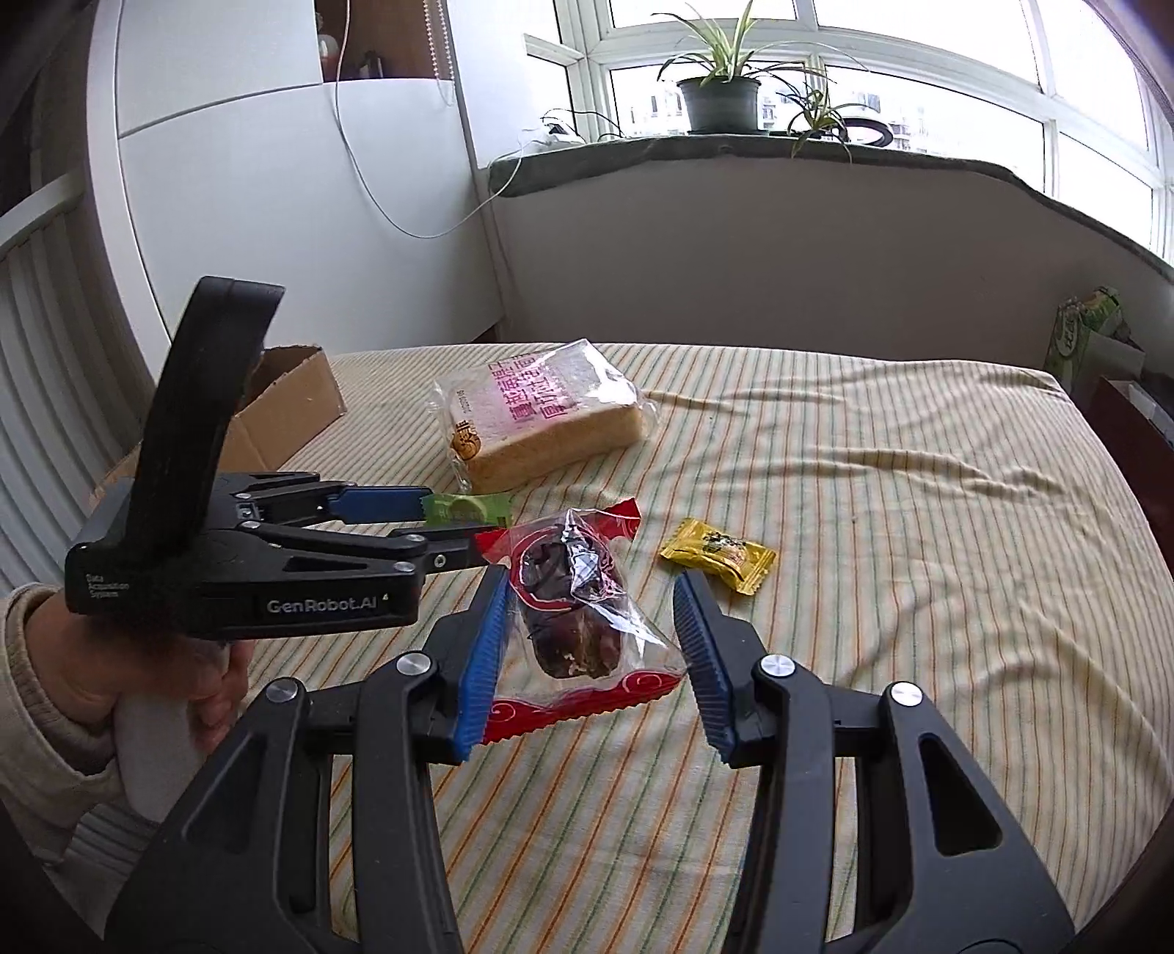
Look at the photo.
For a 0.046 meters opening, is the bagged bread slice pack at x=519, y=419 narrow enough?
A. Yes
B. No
B.
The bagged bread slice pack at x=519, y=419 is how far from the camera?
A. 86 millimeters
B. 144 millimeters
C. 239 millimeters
C.
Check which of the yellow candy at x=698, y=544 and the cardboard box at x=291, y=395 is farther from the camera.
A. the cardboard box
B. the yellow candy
A.
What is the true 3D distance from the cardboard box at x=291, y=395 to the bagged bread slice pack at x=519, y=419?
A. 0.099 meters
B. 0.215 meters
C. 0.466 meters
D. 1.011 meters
B.
